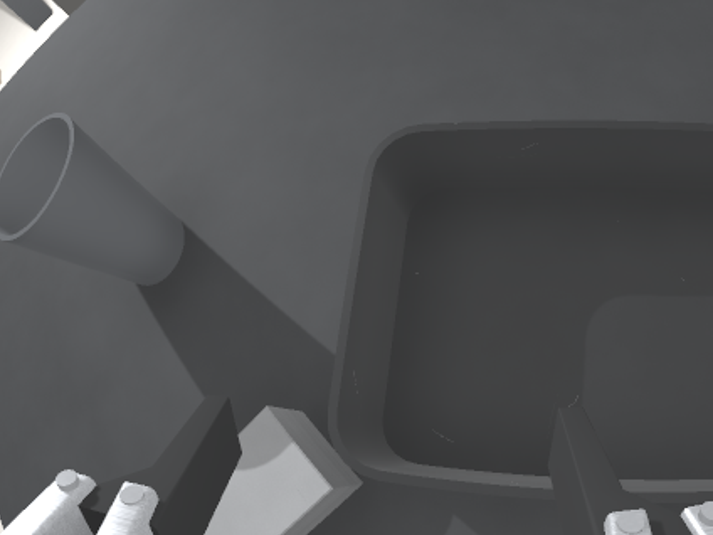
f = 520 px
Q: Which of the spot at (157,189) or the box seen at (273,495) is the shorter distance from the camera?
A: Pretty sure it's the box seen at (273,495).
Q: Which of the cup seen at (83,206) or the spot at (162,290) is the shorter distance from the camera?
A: Pretty sure it's the cup seen at (83,206).
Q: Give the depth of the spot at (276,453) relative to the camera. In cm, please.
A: Close to 21.5 cm.
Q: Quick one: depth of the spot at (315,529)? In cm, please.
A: Estimated at 23.5 cm.
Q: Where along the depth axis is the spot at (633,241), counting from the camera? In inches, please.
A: Estimated at 8.7 in.
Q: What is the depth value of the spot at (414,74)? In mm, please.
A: The depth is 300 mm.
